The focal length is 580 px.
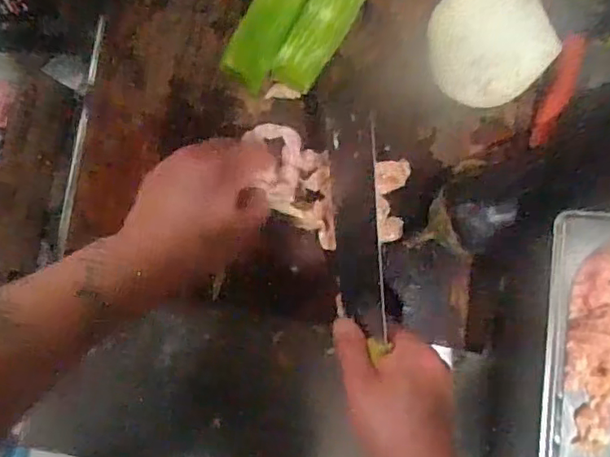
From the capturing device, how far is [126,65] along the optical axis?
493 millimetres

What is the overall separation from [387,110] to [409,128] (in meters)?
0.025

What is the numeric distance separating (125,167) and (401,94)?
0.810 feet

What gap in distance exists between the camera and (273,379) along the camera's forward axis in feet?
1.546

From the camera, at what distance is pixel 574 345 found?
53.7 centimetres

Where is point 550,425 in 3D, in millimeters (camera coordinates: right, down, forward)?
(171, 138, 413)

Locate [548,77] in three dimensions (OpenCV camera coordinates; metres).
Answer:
(0.214, -0.133, 0.541)

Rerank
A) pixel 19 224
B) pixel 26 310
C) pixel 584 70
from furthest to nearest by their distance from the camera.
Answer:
pixel 584 70 → pixel 19 224 → pixel 26 310

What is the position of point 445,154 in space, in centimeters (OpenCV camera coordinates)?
(12.2, -6.5, 52.5)

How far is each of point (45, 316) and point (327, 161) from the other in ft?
0.869

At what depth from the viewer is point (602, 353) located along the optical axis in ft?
1.767

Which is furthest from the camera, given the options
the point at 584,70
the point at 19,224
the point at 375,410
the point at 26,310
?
the point at 584,70

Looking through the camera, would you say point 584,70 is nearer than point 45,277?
No

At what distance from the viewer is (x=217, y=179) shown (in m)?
0.423

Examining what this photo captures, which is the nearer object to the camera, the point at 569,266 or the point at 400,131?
the point at 569,266

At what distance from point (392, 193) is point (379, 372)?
6.90 inches

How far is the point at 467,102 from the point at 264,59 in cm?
17.8

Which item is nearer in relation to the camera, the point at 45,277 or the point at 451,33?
the point at 45,277

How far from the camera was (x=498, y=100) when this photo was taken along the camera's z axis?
0.524 meters

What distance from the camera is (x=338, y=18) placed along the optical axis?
479 mm

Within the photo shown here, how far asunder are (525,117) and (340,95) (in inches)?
6.54

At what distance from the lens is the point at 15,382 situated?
0.328 m

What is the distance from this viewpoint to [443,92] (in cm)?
51.4
